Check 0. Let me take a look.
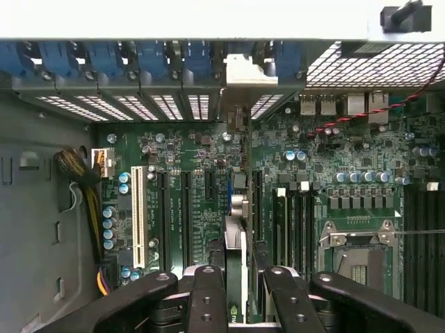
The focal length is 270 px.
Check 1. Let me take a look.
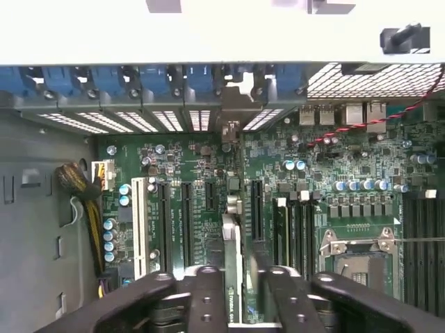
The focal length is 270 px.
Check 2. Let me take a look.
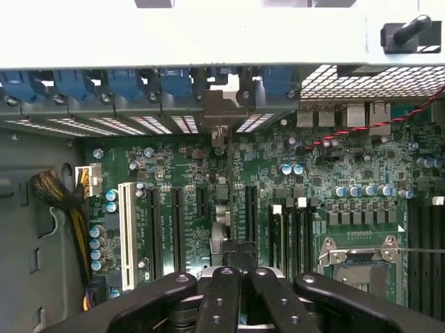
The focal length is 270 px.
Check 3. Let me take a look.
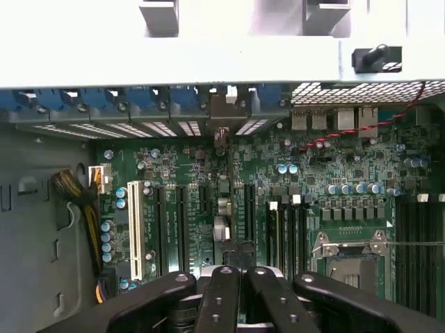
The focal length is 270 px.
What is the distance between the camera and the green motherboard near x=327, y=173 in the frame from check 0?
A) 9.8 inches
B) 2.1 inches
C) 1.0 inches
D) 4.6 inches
A
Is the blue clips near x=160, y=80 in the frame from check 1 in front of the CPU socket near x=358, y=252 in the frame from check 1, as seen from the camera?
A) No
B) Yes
B
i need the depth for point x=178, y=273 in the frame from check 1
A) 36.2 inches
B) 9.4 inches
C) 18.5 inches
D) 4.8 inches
B
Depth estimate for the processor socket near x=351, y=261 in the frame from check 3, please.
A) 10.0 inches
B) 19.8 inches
A
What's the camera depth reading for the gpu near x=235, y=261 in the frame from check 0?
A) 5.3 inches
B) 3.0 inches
A
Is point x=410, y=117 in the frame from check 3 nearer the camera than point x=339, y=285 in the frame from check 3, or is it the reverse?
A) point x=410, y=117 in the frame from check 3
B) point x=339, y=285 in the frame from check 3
B
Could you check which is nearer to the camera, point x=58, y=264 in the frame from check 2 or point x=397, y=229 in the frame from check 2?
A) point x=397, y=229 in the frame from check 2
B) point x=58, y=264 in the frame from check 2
B
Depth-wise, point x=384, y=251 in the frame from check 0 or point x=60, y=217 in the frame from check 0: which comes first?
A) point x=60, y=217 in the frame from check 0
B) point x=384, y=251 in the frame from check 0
A
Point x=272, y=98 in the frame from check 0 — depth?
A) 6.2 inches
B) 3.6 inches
A
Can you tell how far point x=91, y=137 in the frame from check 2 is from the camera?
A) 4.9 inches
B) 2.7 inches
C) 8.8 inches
C
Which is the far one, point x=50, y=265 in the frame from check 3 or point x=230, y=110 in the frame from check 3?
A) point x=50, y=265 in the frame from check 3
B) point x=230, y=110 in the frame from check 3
A
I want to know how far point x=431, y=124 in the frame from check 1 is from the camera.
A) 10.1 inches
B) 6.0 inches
A
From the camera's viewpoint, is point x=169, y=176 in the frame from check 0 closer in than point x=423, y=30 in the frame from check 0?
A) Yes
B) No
B
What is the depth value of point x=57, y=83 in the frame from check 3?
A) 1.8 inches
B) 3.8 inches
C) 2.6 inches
B
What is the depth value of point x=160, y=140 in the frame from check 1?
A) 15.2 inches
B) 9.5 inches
B
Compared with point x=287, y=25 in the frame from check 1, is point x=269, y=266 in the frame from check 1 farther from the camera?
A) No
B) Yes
B
